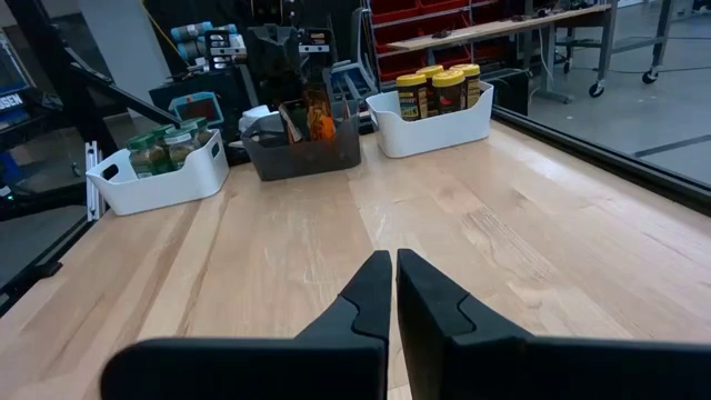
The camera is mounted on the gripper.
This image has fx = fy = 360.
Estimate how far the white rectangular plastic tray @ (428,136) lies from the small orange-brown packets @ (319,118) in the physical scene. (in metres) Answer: 0.177
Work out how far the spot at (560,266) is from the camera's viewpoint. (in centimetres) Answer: 31.0
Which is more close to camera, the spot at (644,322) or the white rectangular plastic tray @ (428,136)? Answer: spot at (644,322)
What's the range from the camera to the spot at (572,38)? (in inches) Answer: 149.7
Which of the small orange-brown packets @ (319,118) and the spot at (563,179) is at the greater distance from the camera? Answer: small orange-brown packets @ (319,118)
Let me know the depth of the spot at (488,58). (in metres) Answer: 4.133
